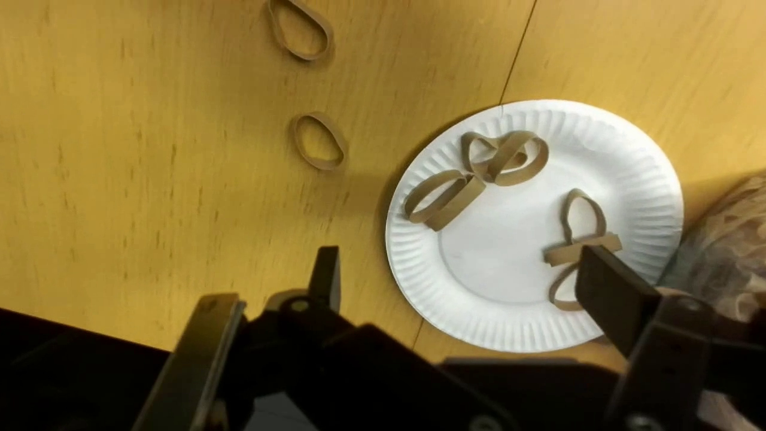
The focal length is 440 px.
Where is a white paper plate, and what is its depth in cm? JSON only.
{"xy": [497, 257], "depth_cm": 38.0}
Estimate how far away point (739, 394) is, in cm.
11.4
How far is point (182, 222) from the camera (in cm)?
40.8
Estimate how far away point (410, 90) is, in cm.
32.4
